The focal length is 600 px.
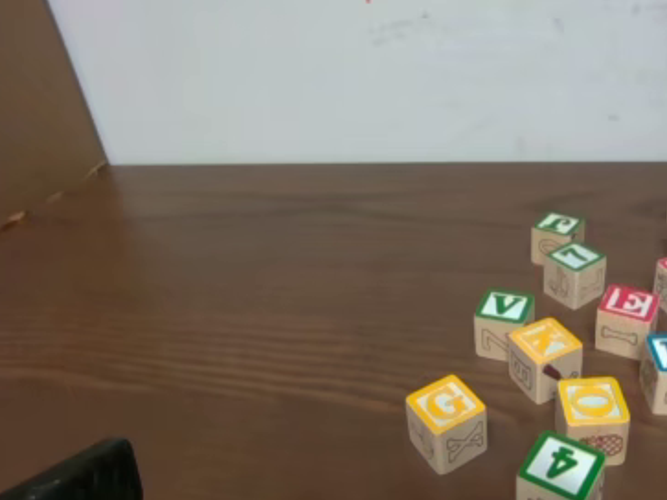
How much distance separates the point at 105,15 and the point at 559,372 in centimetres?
59.6

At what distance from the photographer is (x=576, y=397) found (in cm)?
27.3

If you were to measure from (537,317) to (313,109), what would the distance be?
36.2 centimetres

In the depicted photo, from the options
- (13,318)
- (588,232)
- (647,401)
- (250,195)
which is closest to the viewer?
(647,401)

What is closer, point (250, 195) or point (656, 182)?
point (656, 182)

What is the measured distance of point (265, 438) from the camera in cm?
33.0

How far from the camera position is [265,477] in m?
0.31

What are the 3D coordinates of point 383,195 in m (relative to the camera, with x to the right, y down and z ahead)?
(0.049, -0.052, 0.572)

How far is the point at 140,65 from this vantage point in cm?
68.5

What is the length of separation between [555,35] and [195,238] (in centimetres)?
37.5

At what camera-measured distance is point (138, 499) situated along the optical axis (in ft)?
0.34

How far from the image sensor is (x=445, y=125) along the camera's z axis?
1.980 ft

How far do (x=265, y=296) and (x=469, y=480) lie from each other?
0.22m

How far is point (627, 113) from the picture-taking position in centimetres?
53.7

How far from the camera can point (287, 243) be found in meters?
0.52

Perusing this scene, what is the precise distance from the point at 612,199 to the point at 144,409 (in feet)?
1.31

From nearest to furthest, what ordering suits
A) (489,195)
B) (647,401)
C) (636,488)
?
(636,488)
(647,401)
(489,195)

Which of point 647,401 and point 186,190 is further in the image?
point 186,190

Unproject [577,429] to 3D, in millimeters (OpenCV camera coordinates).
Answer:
(112, 82, 259)

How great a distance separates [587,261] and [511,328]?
8.0 centimetres

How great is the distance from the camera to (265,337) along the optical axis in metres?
0.41

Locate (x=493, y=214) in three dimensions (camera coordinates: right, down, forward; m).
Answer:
(0.139, -0.031, 0.507)

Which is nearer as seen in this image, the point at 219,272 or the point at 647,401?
the point at 647,401
